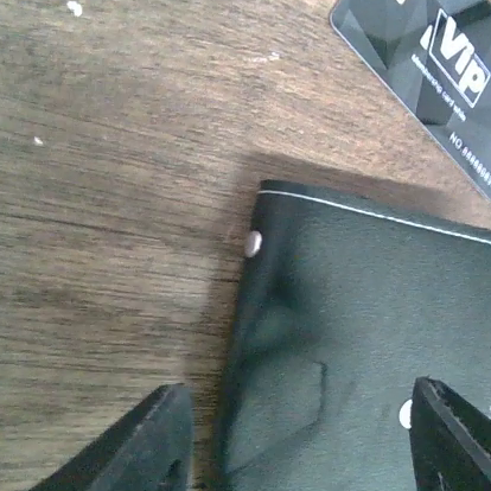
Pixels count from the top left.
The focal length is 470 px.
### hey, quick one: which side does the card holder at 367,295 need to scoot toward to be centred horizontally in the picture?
left

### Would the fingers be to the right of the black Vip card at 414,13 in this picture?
no

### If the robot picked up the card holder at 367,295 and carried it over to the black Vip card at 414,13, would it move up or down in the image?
up

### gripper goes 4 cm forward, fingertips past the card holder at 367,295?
yes

